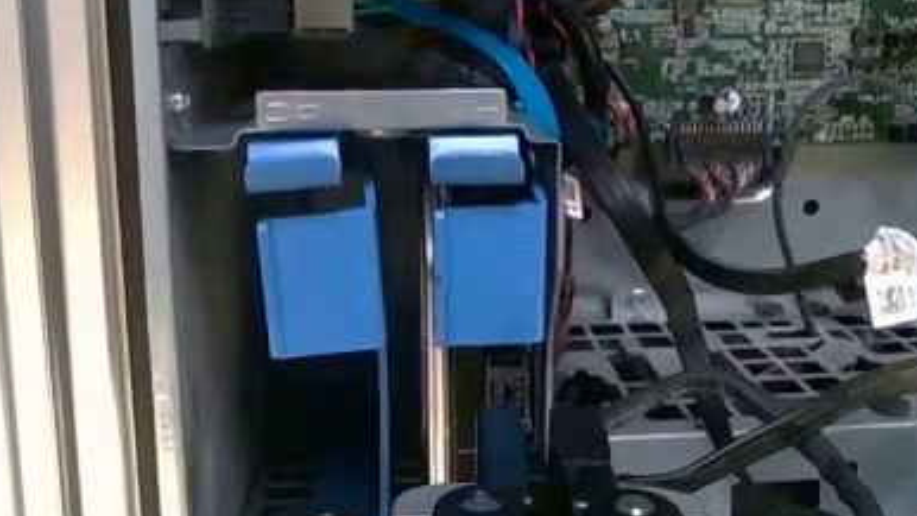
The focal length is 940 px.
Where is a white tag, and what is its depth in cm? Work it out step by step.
Pixel: (894, 255)
Edges: (893, 228), (897, 323)
Size in pixels = √((897 - 893)² + (323 - 228)²) = 95 px
Actual size ≈ 2.2 cm
Distance from the camera = focal length × actual size / size in pixels = 940 × 2.2 / 95 = 21.8 cm
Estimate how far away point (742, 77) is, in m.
0.31
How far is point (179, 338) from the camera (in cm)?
16.0
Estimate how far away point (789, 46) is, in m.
0.31
